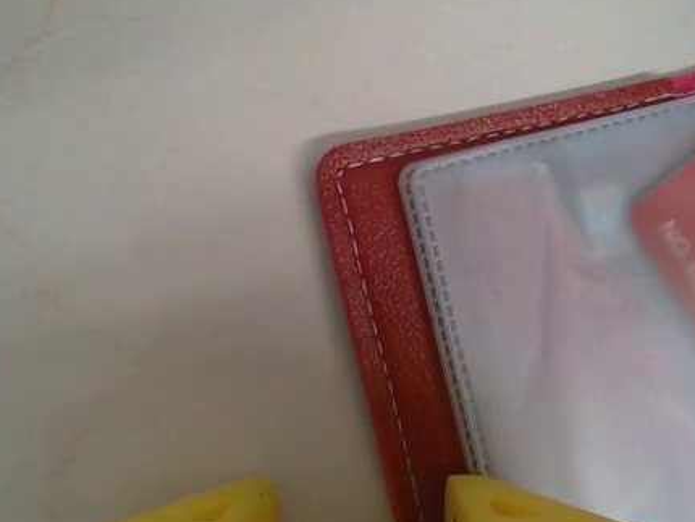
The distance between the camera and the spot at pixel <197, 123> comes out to 9 cm.
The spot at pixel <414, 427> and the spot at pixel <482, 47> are 6 cm apart.
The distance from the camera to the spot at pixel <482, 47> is 9 cm.
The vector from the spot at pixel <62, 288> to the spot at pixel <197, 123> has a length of 3 cm.
